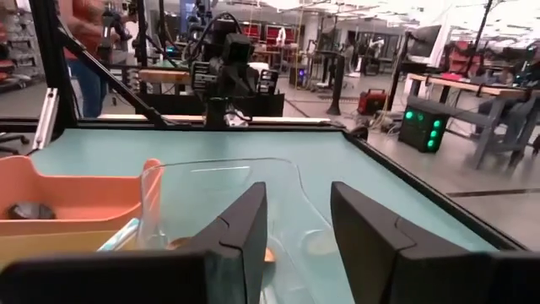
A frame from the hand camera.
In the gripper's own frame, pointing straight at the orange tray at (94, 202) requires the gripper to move down.
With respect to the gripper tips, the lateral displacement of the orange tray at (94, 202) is 25 centimeters to the left.
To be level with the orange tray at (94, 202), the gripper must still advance 24 centimeters.
